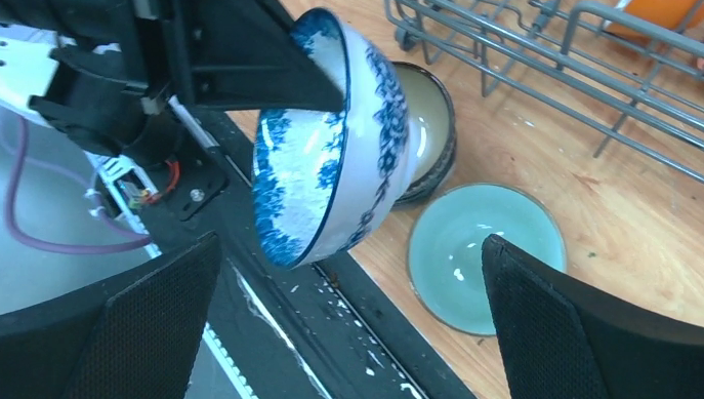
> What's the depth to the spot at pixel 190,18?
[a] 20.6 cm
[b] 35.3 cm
a
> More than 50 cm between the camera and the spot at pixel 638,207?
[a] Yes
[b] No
b
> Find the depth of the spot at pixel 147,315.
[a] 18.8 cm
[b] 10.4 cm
b
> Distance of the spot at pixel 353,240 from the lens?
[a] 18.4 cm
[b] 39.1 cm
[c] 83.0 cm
a
